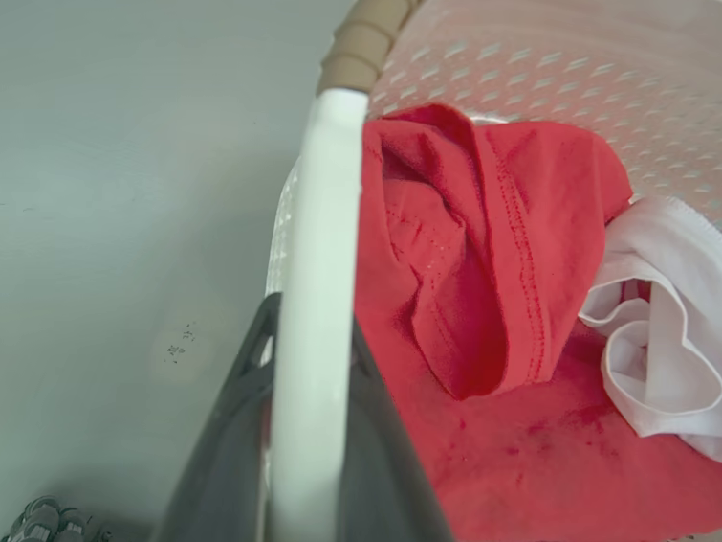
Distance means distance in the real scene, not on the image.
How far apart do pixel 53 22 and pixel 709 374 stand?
0.43m

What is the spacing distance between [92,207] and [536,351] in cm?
31.3

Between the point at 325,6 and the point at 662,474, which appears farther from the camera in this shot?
the point at 325,6

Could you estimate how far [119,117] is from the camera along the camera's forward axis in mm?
333

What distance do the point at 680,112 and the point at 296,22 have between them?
275mm

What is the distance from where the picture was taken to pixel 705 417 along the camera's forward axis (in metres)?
0.20

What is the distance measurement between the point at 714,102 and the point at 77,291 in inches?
15.28

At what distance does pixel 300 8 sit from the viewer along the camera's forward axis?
1.224 ft

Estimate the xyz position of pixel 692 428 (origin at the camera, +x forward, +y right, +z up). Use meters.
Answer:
(0.200, 0.135, -0.064)

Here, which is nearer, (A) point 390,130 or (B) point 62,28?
(A) point 390,130

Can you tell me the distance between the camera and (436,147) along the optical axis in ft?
0.59

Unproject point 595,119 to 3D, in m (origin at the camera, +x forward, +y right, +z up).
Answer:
(0.225, 0.105, 0.068)

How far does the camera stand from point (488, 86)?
19.3 cm

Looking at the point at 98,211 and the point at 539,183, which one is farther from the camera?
the point at 98,211

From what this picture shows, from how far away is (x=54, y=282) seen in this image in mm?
317

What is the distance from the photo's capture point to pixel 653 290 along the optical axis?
0.21m

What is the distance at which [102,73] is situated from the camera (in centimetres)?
32.5
